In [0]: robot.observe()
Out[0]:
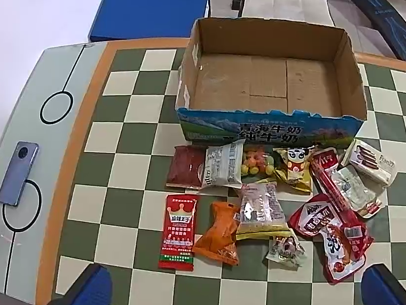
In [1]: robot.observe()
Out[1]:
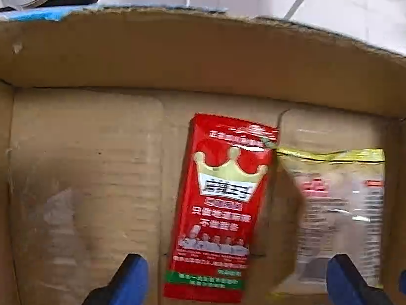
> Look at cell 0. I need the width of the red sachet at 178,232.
Approximately 0.06 m
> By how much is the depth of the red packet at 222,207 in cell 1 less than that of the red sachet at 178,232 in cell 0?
0.32 m
